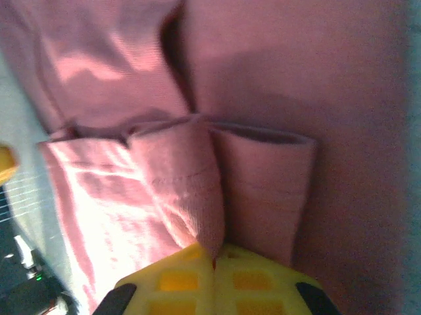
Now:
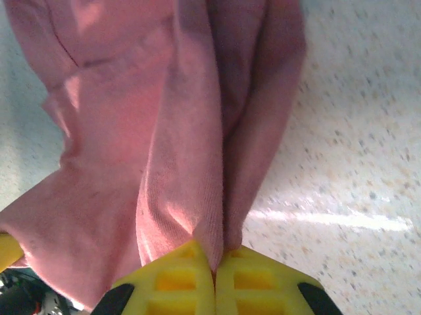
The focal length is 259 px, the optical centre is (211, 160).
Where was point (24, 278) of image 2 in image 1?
[45, 270]
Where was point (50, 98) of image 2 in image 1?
[43, 148]
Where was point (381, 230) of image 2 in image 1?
out of view
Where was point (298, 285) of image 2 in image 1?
on the gripper
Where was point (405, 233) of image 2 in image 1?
out of view
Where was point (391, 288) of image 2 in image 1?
out of view
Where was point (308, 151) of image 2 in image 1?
out of view
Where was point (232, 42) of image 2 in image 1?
[261, 219]
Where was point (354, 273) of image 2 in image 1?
out of view
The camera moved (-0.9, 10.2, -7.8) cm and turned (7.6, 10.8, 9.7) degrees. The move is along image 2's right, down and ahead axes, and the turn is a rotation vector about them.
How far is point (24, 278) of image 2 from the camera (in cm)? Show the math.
In image 1: (45, 270)
Lens distortion: small
Without the rotation = (45, 270) rotated by (-7.6, -10.8, -9.7) degrees = (-22, 374)
Disparity in y = 374 - 278 = 96 px
Pixels from centre = 374 - 160 = 214 px
Depth = (focal length × move down - pixels from centre × move ahead) / disparity = (259 × 10.2 - 214 × (-7.8)) / 96 = (2641.8 - (-1669.2)) / 96 = 4311 / 96 = 44.9 cm
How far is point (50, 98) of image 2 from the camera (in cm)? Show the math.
In image 1: (43, 148)
Lens distortion: small
Without the rotation = (43, 148) rotated by (-7.6, -10.8, -9.7) degrees = (-36, 221)
Disparity in y = 221 - 98 = 123 px
Pixels from centre = 221 - 160 = 61 px
Depth = (focal length × move down - pixels from centre × move ahead) / disparity = (259 × 10.2 - 61 × (-7.8)) / 123 = (2641.8 - (-475.8)) / 123 = 3117.6 / 123 = 25.3 cm
